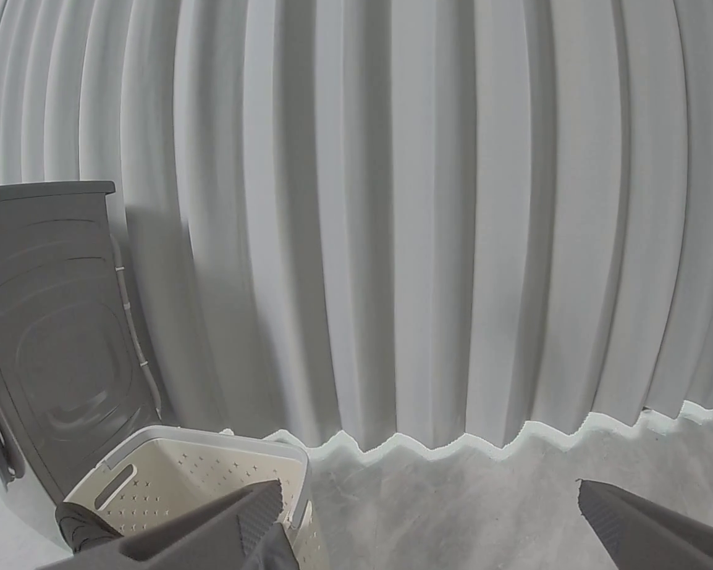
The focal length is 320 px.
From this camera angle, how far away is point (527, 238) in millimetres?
679

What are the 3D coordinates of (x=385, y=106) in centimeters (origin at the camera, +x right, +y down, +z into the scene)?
(5.6, -43.6, 74.0)

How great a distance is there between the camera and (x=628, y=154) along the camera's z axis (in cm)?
62.1

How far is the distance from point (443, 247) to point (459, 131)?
281 mm

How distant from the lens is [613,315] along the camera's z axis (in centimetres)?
74.5

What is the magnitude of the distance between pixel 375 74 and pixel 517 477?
3.625ft

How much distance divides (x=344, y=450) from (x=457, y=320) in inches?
21.51

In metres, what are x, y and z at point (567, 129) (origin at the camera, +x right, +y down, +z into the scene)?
(0.513, -0.417, 0.670)

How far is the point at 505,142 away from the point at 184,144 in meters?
0.794

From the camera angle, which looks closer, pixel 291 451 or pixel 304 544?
pixel 304 544

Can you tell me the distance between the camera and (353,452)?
919mm

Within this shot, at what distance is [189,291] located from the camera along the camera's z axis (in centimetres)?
94.9

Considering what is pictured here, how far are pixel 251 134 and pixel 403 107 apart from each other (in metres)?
0.385

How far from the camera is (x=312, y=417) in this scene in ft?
2.947

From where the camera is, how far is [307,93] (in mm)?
754

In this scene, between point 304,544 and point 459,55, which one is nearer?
point 304,544

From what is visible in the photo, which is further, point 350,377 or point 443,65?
point 350,377

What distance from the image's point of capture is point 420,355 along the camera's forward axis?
0.821 meters

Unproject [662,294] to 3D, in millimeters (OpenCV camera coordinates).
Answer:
(849, 4, 649)

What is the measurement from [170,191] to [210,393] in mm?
627

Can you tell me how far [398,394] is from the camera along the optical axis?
900 mm

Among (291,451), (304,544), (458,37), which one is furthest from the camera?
(458,37)

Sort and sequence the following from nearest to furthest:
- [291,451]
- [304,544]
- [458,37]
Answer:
1. [304,544]
2. [291,451]
3. [458,37]
